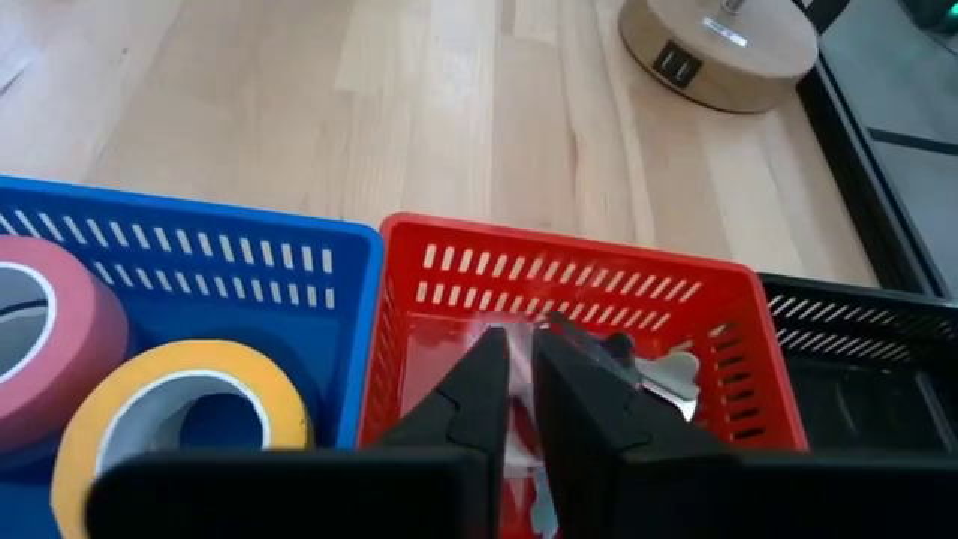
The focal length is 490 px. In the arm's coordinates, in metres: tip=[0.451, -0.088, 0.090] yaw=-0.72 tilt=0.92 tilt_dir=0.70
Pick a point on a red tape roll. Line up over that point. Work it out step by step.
Red tape roll: pixel (65, 328)
Going straight down, the gripper lands at: (453, 443)
Gap right in the image ≈ -0.121 m
Gap up in the image ≈ 0.015 m
Image right, in the arm's axes = (cos(yaw), sin(yaw)) = (cos(-0.72), sin(-0.72)) = (0.752, -0.659)
Image up, in the arm's axes = (-sin(yaw), cos(yaw)) = (0.659, 0.752)
Move = gap right * image right + gap up * image up = -0.121 * (0.752, -0.659) + 0.015 * (0.659, 0.752) = (-0.081, 0.091) m
Target = tip + move = (0.451, -0.088) + (-0.081, 0.091) = (0.370, 0.003) m
Length of the move = sqrt((-0.081)^2 + 0.091^2) = 0.122 m
Lined up to begin with (within 0.02 m)? 0.122 >= 0.02, so no
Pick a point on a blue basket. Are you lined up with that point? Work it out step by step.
Blue basket: pixel (225, 271)
Going straight down, the gripper lands at: (453, 443)
Gap right in the image ≈ -0.092 m
Gap up in the image ≈ 0.051 m
Image right, in the arm's axes = (cos(yaw), sin(yaw)) = (cos(-0.72), sin(-0.72)) = (0.752, -0.659)
Image up, in the arm's axes = (-sin(yaw), cos(yaw)) = (0.659, 0.752)
Move = gap right * image right + gap up * image up = -0.092 * (0.752, -0.659) + 0.051 * (0.659, 0.752) = (-0.036, 0.099) m
Target = tip + move = (0.451, -0.088) + (-0.036, 0.099) = (0.415, 0.011) m
Length of the move = sqrt((-0.036)^2 + 0.099^2) = 0.105 m
Lined up (within 0.02 m)? 0.105 >= 0.02, so no
